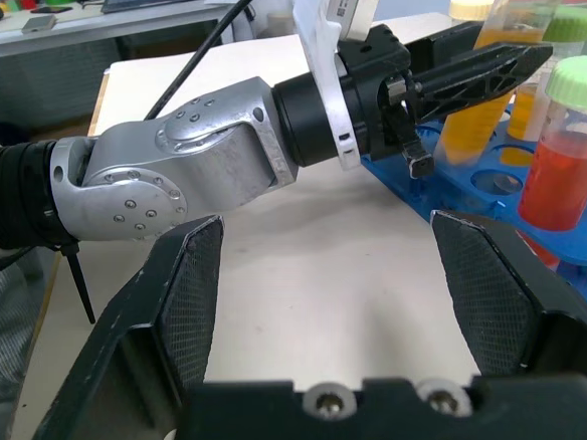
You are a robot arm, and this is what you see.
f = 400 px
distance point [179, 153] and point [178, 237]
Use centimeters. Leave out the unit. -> 10.7
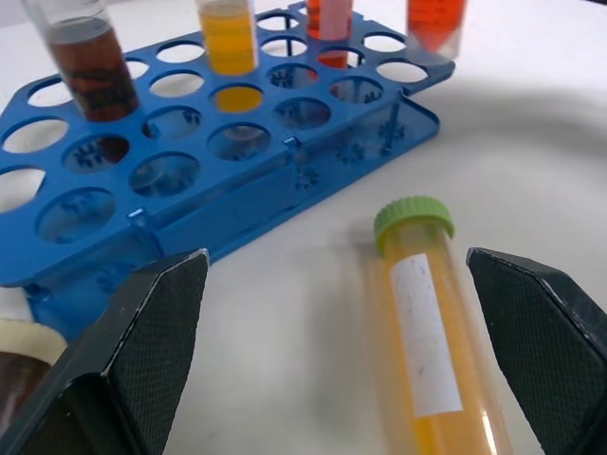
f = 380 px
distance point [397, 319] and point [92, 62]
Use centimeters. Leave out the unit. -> 17.4
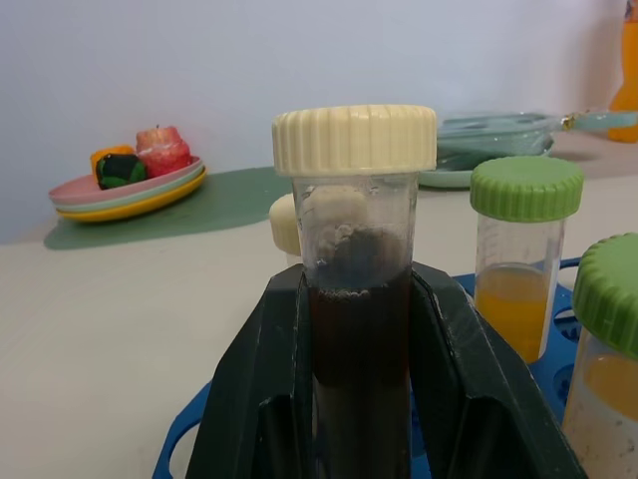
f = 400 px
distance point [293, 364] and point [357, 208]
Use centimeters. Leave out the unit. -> 3.1
